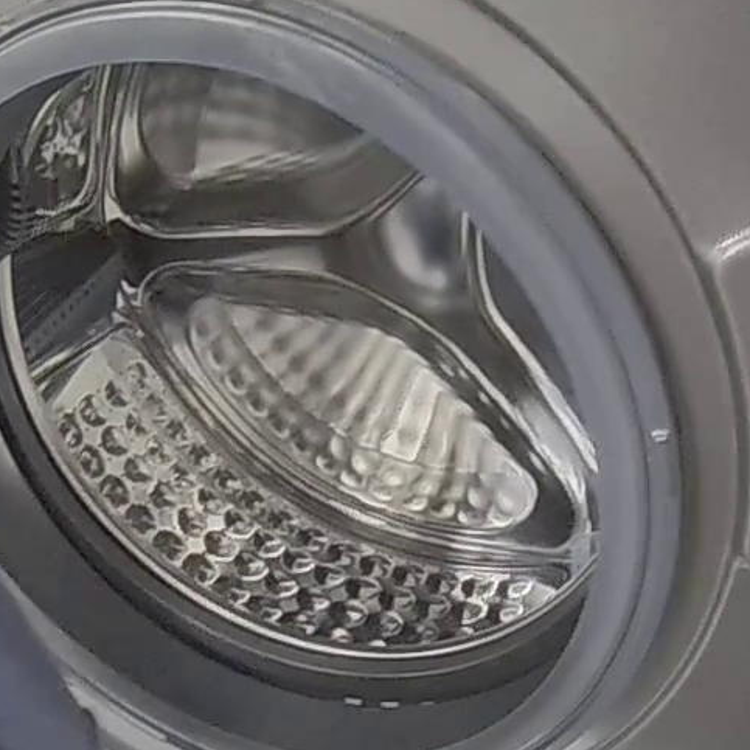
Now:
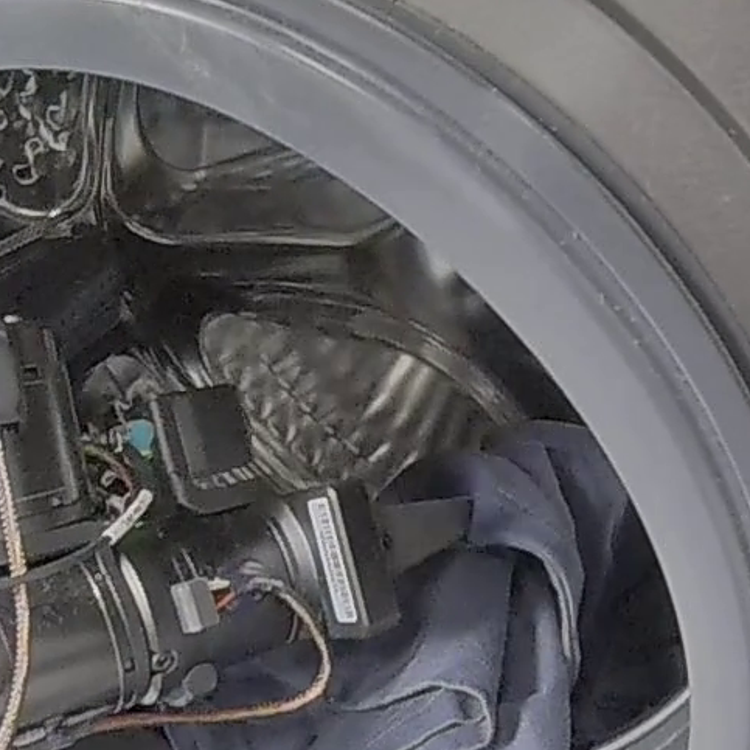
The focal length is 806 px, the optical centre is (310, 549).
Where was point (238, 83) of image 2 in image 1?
[304, 74]
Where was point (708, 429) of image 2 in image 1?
[586, 274]
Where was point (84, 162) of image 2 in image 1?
[91, 167]
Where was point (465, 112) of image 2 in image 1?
[440, 92]
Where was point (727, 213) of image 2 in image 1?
[589, 147]
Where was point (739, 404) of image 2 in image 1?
[602, 256]
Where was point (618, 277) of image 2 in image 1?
[528, 184]
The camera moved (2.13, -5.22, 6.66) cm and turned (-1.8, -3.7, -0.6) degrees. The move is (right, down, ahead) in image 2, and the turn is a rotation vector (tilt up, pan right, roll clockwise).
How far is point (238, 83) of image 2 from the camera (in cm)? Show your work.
In image 1: (304, 74)
Lens distortion: too large to triangulate
Depth ≈ 10.5 cm
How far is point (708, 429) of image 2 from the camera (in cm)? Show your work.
In image 1: (586, 274)
Lens distortion: too large to triangulate
Depth ≈ 10.4 cm
